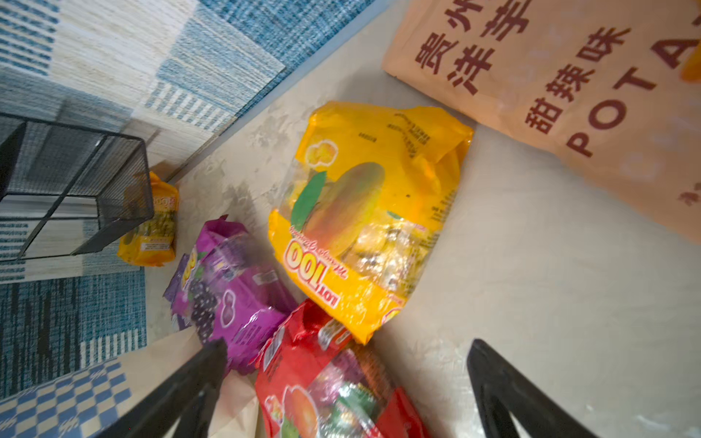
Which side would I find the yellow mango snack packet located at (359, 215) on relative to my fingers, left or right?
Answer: Right
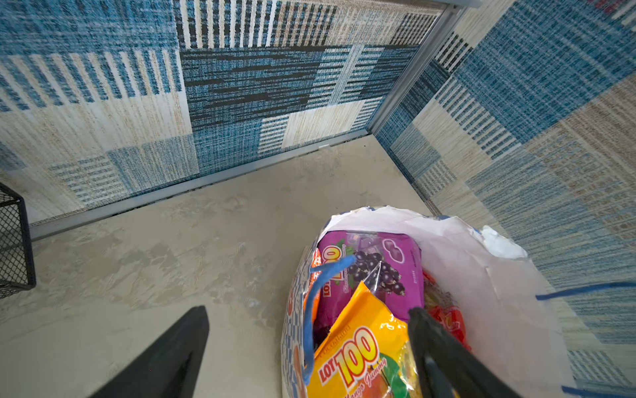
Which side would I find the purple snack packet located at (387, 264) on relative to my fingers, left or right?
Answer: Right
